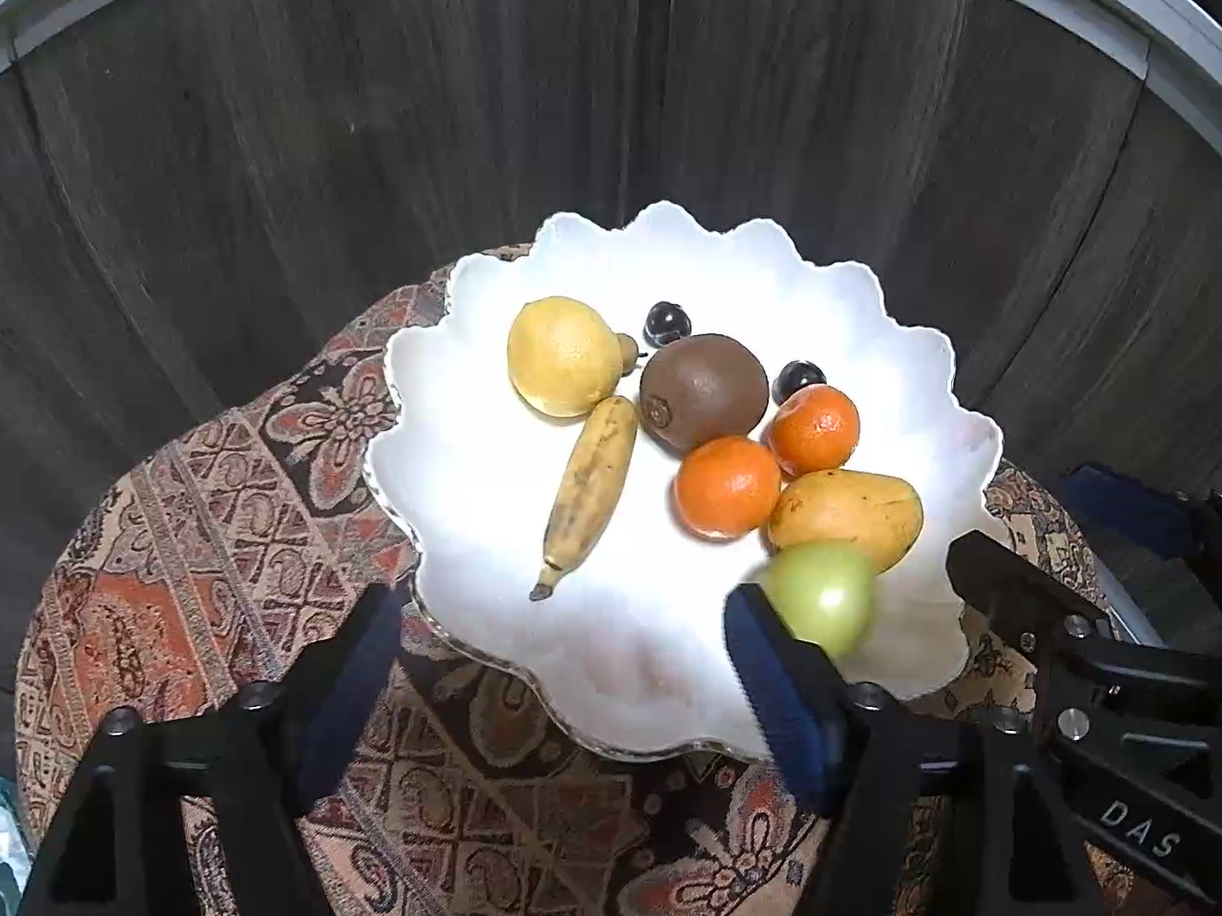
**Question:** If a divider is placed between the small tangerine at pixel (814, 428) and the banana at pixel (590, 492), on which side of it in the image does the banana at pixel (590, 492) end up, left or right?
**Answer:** left

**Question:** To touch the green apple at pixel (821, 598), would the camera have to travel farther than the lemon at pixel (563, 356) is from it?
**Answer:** no

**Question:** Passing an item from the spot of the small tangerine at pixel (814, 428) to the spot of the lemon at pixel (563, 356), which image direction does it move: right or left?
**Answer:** left

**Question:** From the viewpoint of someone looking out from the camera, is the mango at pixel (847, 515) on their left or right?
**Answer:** right

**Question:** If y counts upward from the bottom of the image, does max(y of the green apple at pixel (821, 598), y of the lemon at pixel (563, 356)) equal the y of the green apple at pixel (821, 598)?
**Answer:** no

